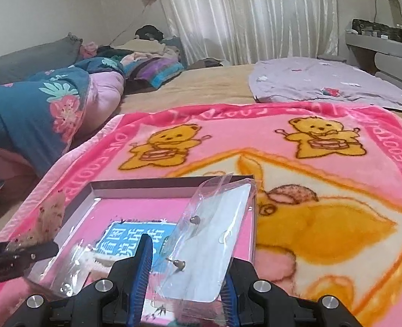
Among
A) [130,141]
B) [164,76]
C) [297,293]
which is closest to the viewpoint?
[297,293]

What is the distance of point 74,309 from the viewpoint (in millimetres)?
56

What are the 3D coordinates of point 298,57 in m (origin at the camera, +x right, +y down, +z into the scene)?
(0.717, -0.777, 1.468)

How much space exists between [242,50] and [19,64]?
7.291ft

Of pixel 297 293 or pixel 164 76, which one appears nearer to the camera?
pixel 297 293

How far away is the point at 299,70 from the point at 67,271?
135.8 cm

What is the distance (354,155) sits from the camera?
39.2cm

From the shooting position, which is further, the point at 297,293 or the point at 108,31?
the point at 108,31

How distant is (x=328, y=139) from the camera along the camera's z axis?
46.1 centimetres

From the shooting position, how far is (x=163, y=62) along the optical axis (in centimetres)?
141.0

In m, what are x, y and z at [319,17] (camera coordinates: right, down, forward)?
(1.380, -1.694, 2.029)

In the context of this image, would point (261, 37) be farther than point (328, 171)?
Yes

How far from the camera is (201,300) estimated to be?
0.088 metres

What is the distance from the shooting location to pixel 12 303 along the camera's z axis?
20.8cm

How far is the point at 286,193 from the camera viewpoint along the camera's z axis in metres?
0.344

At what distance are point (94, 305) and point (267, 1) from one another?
2.833 metres

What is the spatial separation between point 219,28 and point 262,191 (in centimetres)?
253.7

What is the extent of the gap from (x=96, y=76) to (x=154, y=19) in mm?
1953

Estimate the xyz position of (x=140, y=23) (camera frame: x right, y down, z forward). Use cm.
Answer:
(-68.6, -172.7, 238.9)

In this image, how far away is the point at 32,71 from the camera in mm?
1250

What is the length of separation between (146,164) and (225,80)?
80.9 centimetres

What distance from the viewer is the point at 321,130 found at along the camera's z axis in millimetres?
500

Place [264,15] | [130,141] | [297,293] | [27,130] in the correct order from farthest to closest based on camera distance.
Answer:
1. [264,15]
2. [130,141]
3. [27,130]
4. [297,293]
